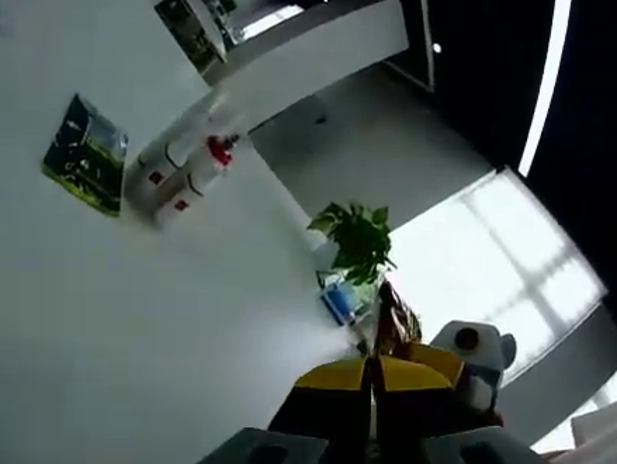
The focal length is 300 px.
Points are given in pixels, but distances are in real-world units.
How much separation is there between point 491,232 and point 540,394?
5.032 ft

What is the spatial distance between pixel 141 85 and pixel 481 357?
0.664m

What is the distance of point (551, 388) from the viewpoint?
1.554 metres

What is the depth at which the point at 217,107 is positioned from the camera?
1.049 feet

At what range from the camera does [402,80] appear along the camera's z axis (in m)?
3.307

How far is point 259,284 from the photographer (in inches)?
22.44

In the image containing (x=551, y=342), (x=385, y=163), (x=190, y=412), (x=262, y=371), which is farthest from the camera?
(x=385, y=163)

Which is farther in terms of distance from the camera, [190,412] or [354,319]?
[354,319]

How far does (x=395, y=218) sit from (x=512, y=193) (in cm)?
119.0

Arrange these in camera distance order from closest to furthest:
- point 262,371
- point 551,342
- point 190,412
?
point 190,412 < point 262,371 < point 551,342

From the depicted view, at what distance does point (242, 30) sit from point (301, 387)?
601.3cm

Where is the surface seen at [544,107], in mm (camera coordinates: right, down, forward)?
(1539, -848, 1394)

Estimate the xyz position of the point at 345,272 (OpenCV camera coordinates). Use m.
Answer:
(0.143, 0.160, 1.173)

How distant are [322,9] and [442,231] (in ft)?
8.181

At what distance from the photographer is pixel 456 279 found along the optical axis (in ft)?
7.434

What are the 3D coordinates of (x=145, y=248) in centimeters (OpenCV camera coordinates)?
(-19.0, 2.0, 30.7)

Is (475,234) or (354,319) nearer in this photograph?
(354,319)

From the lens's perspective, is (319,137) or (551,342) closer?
(551,342)

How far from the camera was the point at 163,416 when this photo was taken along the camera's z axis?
0.194 metres

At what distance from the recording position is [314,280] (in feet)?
3.335

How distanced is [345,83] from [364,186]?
162.8 centimetres

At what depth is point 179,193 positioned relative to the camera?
337 mm

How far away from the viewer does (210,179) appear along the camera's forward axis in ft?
1.131
